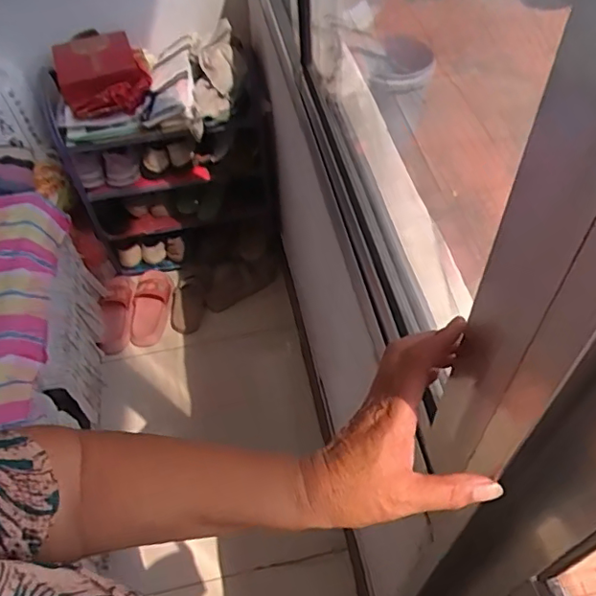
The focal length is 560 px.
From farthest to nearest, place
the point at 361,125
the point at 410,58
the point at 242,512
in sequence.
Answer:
the point at 410,58 > the point at 361,125 > the point at 242,512

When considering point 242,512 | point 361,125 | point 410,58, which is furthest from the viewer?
point 410,58

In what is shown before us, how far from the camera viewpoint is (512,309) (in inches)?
11.47

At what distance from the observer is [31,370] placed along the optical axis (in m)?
1.090

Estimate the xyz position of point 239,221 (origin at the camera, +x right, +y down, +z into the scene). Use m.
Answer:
(-0.160, -0.207, 1.527)

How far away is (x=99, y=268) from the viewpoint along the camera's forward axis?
1.562 metres

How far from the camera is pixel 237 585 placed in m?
1.181

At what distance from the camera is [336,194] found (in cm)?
139.6

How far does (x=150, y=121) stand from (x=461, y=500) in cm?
125.1

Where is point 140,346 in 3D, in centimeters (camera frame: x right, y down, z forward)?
(-41.5, 12.7, 148.0)

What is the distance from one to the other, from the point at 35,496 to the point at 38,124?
1329 millimetres

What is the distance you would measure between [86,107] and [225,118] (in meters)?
0.343

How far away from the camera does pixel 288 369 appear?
154.9cm

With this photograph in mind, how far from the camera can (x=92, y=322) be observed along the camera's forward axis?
1420 millimetres

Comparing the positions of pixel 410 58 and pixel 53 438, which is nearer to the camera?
pixel 53 438

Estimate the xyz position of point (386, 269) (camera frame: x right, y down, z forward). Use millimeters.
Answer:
(248, -79, 1578)

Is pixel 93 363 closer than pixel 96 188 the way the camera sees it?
Yes

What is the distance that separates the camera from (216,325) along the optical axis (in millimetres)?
1511

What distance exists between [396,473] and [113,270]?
1.392m

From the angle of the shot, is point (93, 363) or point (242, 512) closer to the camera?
point (242, 512)

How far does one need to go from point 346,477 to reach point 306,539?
2.983ft

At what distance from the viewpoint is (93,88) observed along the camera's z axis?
137.9 centimetres

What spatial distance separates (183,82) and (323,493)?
1297mm
